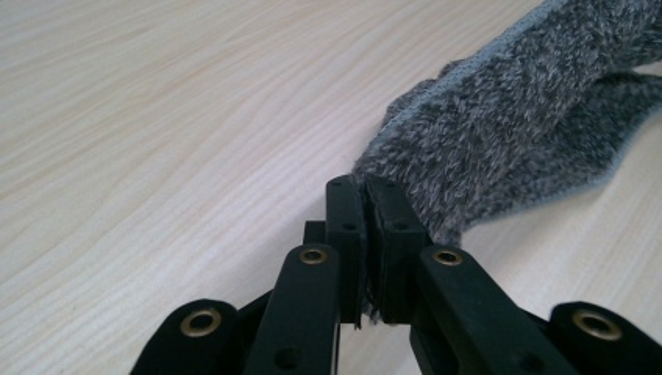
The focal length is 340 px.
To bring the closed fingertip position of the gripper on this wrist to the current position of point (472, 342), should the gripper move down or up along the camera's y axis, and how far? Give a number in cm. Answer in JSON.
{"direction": "down", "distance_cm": 1.7}

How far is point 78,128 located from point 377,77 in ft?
0.667

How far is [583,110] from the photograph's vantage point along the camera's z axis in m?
0.223

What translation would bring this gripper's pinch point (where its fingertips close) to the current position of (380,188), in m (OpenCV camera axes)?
(0.004, -0.006, -0.015)

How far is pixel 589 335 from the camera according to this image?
0.180 ft

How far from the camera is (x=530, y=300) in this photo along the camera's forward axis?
0.169 metres

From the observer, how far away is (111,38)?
0.860ft

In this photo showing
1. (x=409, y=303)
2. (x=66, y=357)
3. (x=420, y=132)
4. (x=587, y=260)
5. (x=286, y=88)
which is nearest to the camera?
(x=409, y=303)

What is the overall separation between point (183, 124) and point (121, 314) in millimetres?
118

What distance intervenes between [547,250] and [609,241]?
1.48 inches

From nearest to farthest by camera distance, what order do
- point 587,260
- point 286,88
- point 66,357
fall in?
point 66,357 < point 587,260 < point 286,88

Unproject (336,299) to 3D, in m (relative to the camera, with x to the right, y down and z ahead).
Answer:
(0.001, 0.020, 0.061)

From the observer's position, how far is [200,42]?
0.261 meters

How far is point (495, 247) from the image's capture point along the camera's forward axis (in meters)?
0.183

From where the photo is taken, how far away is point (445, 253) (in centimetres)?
7.4

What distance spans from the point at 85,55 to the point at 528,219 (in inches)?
12.82

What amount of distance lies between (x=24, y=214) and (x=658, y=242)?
1.156ft

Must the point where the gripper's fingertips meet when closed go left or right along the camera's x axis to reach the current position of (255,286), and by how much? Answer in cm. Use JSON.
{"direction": "left", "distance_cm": 4.8}

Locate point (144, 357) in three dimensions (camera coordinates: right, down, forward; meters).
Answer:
(-0.029, 0.026, 0.052)

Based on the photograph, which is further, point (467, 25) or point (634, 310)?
point (467, 25)

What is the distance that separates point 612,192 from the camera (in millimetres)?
202

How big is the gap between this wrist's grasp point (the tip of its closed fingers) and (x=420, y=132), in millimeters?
37

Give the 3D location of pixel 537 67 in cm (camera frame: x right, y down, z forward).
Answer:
(9.2, -5.2, 14.7)

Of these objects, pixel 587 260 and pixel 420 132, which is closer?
pixel 420 132

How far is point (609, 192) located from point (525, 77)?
0.371ft

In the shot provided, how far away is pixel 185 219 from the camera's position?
0.187 metres

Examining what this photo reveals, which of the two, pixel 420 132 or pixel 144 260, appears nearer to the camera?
pixel 420 132
